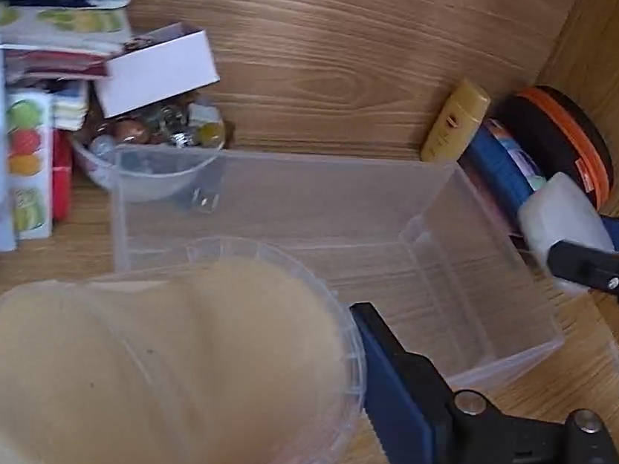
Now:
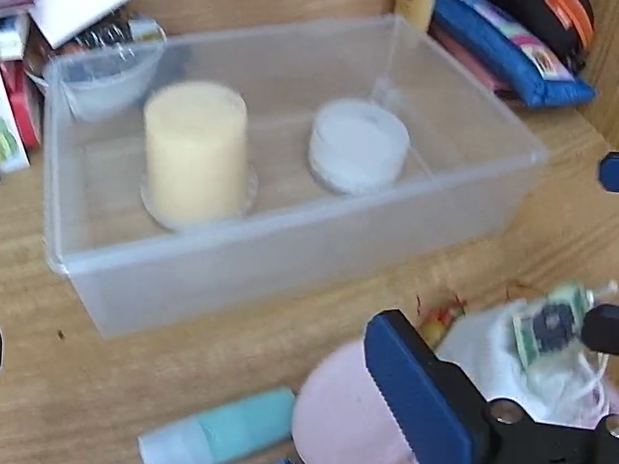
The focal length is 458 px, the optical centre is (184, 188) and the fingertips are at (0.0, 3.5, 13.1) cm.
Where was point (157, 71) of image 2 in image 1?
[206, 168]
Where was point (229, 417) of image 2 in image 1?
out of view
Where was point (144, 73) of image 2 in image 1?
[195, 171]
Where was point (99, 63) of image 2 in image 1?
[156, 156]
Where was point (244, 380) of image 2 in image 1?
out of view
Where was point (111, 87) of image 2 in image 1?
[160, 179]
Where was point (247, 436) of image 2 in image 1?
out of view
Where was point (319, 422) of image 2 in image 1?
out of view
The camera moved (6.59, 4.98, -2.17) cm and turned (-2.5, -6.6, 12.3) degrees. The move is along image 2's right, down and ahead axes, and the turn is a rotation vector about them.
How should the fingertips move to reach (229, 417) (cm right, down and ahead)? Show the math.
Same point in image 1: out of view, so can't triangulate
Estimated depth ≈ 17.7 cm
Right of the camera ≈ 1.9 cm
Down from the camera ≈ 9.8 cm
From the fingertips = (right, down, depth) - fingertips = (1.9, 9.8, 17.7) - (0.0, 3.5, 13.1) = (1.9, 6.3, 4.6) cm
Would closing now pinch that exact spot? no
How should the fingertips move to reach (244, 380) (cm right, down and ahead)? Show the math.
Same point in image 1: out of view, so can't triangulate
Estimated depth ≈ 20.2 cm
Right of the camera ≈ 2.9 cm
Down from the camera ≈ 9.1 cm
From the fingertips = (right, down, depth) - fingertips = (2.9, 9.1, 20.2) - (0.0, 3.5, 13.1) = (2.9, 5.6, 7.1) cm
Would closing now pinch that exact spot? no
